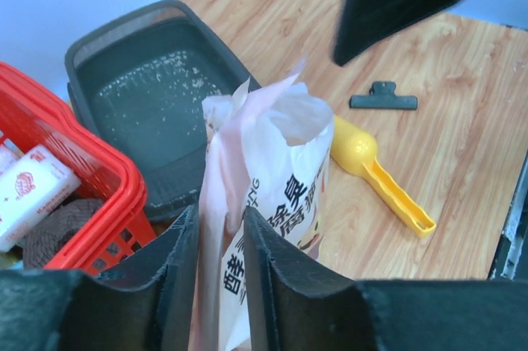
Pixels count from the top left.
Lining my fingers up with the bag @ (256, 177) takes a sideways move of 16 millimeters right.
With respect to the gripper tips, the lateral displacement of the yellow scoop is 182 millimeters right.
The photo places the yellow scoop at a depth of 442 millimeters.
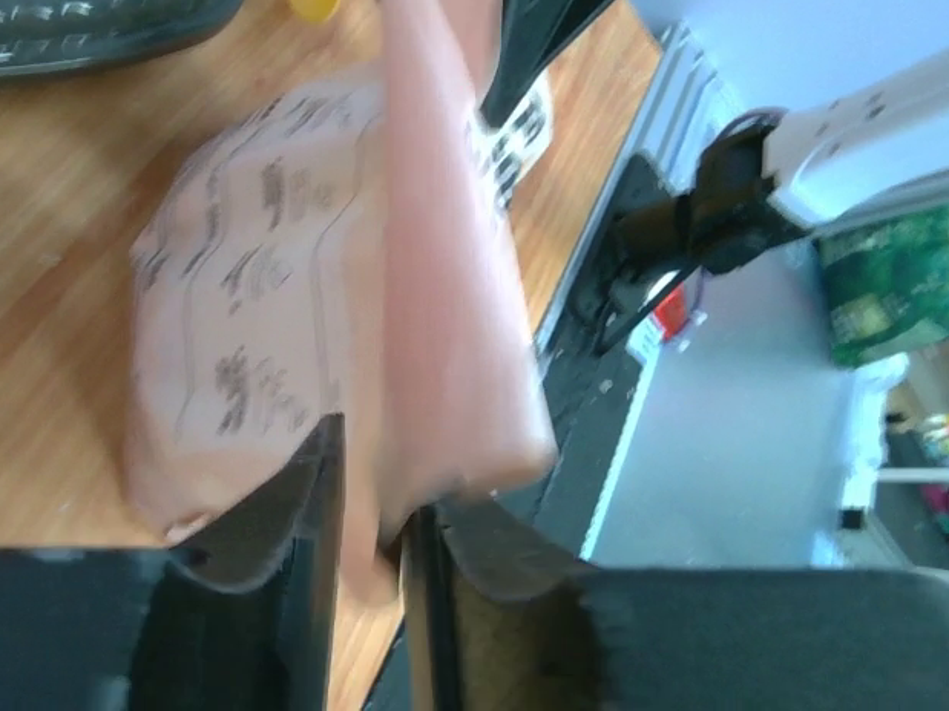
Lining my fingers up with the yellow plastic scoop takes a sideways move of 36 millimeters left.
The photo places the yellow plastic scoop at a depth of 380 millimeters.
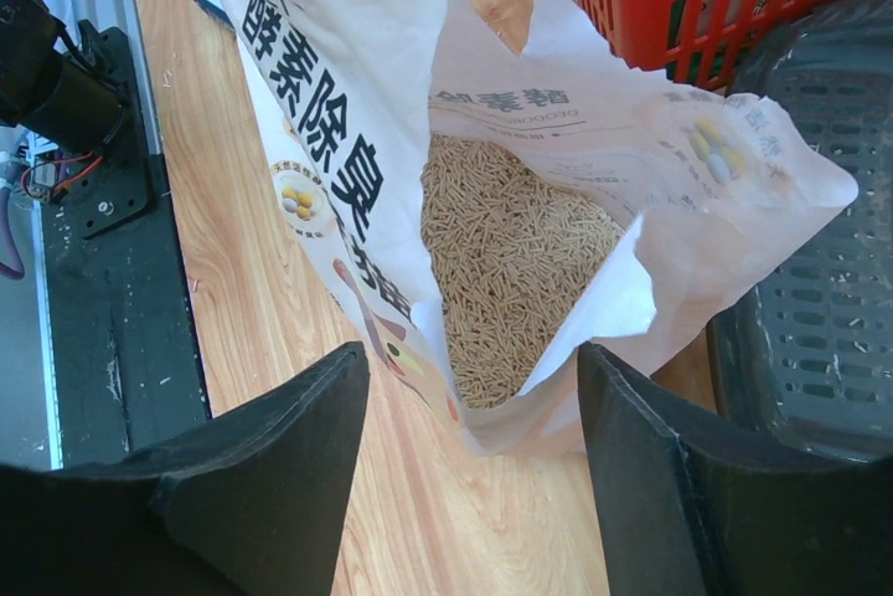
Lining my fingers up with the litter box @ (879, 71) takes a sideways move of 193 millimeters right.
The photo places the litter box @ (879, 71) at a depth of 241 millimeters.
